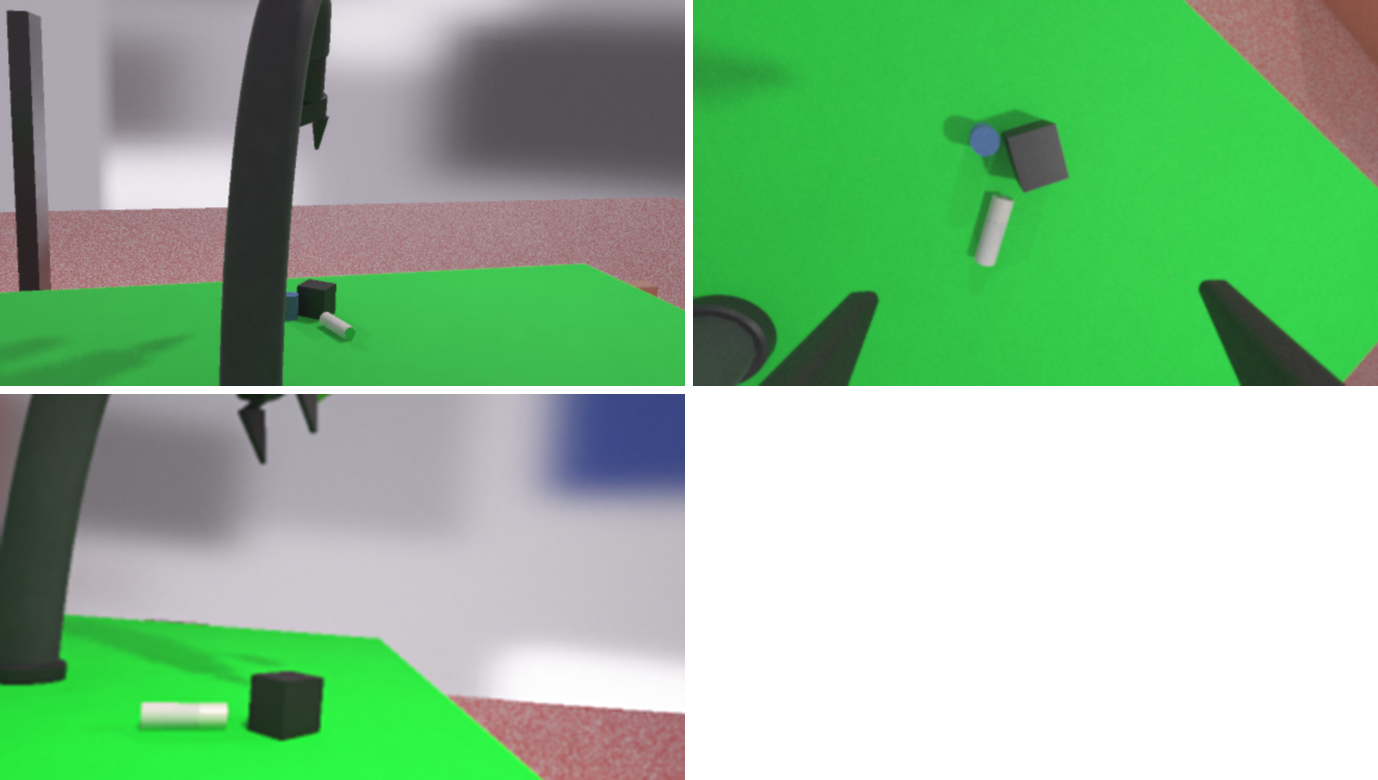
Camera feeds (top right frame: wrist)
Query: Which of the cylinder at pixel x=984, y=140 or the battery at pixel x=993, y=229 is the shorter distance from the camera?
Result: The cylinder
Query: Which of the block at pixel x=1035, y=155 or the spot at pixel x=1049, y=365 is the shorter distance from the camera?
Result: The block at pixel x=1035, y=155
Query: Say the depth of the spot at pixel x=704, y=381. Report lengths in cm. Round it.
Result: Roughly 26cm
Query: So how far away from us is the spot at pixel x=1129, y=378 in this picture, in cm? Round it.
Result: Roughly 45cm
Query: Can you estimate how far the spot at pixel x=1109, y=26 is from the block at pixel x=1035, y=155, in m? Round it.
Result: Roughly 0.14m
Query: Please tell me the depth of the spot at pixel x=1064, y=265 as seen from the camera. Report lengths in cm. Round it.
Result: Roughly 38cm
